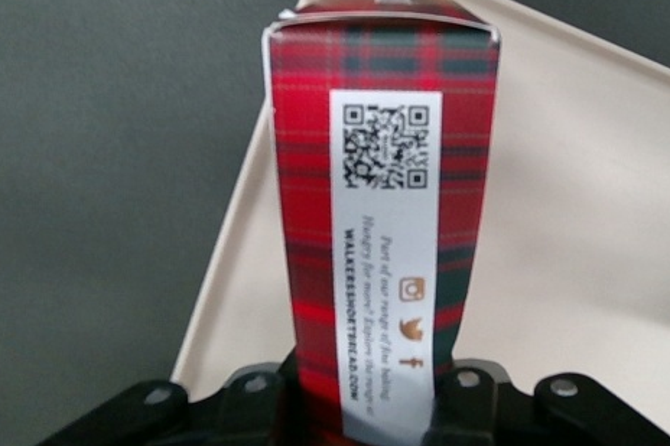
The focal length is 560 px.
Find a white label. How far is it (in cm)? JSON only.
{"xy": [384, 129], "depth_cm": 9.9}
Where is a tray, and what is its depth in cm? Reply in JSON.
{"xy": [657, 204], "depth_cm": 27.3}
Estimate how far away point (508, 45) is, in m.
0.246
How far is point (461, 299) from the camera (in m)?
0.114
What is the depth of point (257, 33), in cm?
23.1
